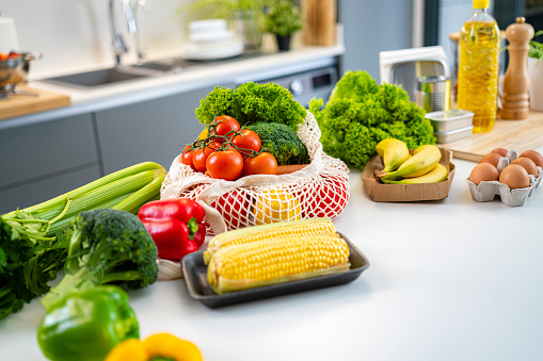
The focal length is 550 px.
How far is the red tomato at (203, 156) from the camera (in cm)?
119.9
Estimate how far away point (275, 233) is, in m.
0.992
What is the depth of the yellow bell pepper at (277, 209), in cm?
111.0
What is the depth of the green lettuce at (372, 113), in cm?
149.9
